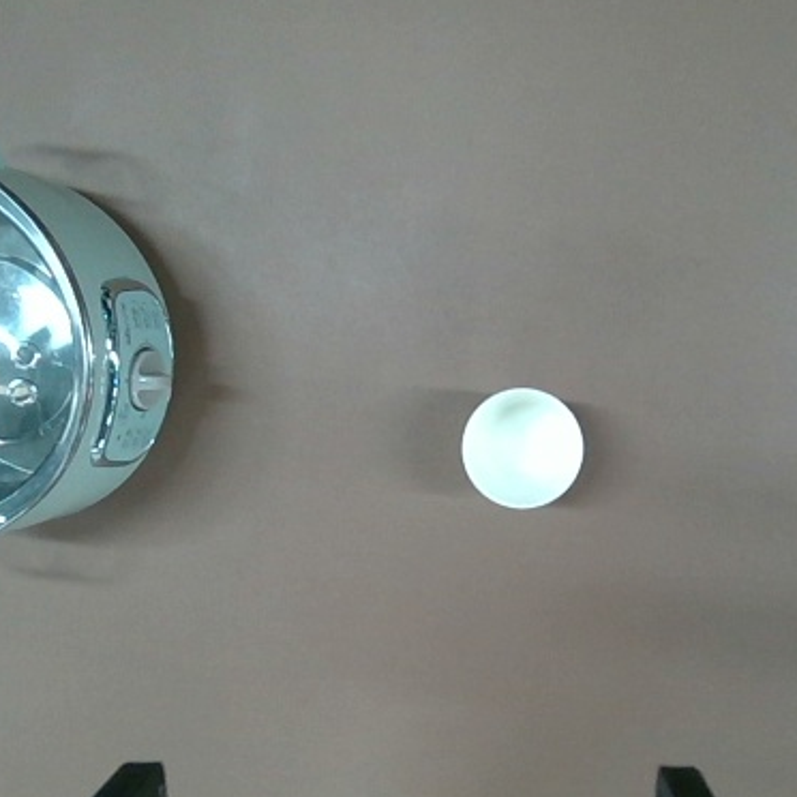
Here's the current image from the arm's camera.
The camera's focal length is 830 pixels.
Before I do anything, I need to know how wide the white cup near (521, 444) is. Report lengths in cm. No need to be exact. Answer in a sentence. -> From the image, the width of the white cup near (521, 444) is estimated at 8 cm.
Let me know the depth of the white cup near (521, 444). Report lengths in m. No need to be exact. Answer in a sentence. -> In this image, the depth of the white cup near (521, 444) is roughly 0.55 m.
